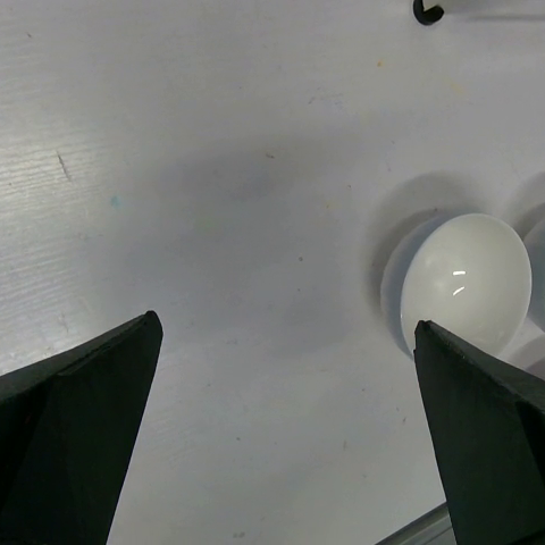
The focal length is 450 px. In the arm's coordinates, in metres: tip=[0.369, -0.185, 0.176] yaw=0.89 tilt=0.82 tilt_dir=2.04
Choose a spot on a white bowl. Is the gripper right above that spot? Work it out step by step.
White bowl: pixel (458, 275)
Spot straight below the gripper: (200, 269)
Gap right in the image ≈ 0.203 m
Gap up in the image ≈ -0.012 m
Image right, in the arm's axes = (cos(yaw), sin(yaw)) = (cos(0.89), sin(0.89)) = (0.629, 0.777)
Image up, in the arm's axes = (-sin(yaw), cos(yaw)) = (-0.777, 0.629)
Move = gap right × image right + gap up × image up = 0.203 × (0.629, 0.777) + (-0.012) × (-0.777, 0.629) = (0.137, 0.150) m
Goal = tip + move = (0.369, -0.185) + (0.137, 0.150) = (0.506, -0.035) m
Length of the move = √(0.137² + 0.150²) = 0.203 m
Lined up (within 0.02 m)? 0.203 ≥ 0.02, so no
